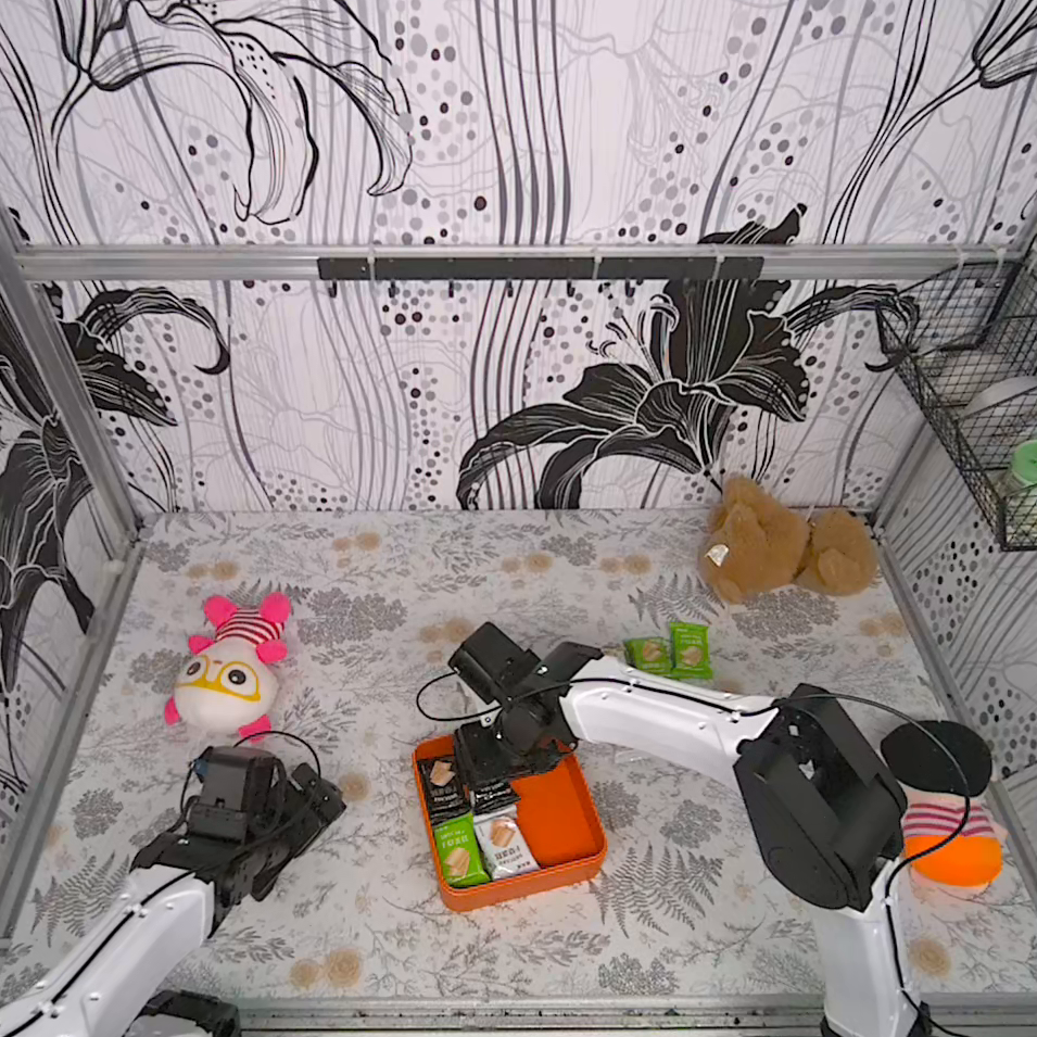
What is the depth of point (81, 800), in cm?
94.8
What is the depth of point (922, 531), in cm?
119.0
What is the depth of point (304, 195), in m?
0.90
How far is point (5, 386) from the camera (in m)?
0.95
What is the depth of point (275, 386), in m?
1.09
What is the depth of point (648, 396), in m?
1.12
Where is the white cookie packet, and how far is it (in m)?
(508, 852), 0.871 m
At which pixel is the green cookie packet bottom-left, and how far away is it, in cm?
(462, 852), 87.0 cm
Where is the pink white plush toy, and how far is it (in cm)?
(227, 680), 96.0 cm
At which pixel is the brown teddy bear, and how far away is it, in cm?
(758, 547), 106.9 cm
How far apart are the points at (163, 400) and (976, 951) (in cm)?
118.4
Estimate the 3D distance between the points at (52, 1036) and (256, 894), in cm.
24.1
